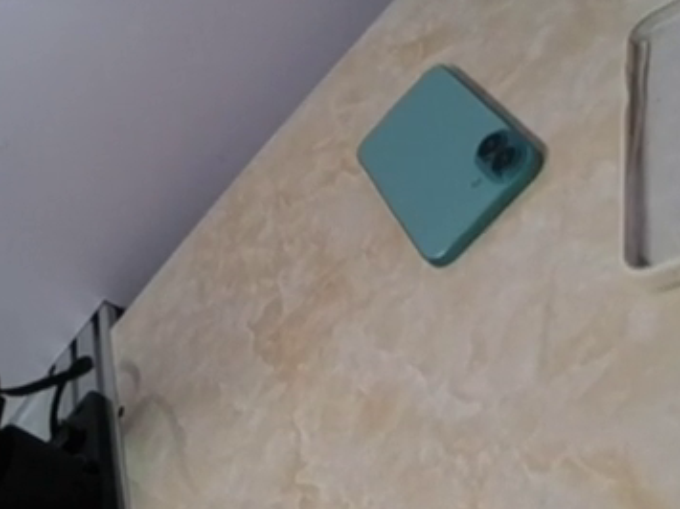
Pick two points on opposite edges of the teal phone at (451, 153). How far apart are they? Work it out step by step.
True span ~ 7.6 cm
Endpoints: (392, 215), (499, 105)
Apparent span = sqrt((499 - 392)**2 + (215 - 105)**2) = 153 px
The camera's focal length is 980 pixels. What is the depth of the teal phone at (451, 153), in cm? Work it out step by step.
Depth = focal length * true span / apparent span = 980 * 7.6 / 153 = 48.7 cm
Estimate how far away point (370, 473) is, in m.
0.409
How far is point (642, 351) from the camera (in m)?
0.331
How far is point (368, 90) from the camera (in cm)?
59.5
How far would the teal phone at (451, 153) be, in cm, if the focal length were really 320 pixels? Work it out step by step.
Depth = focal length * true span / apparent span = 320 * 7.6 / 153 = 15.9 cm
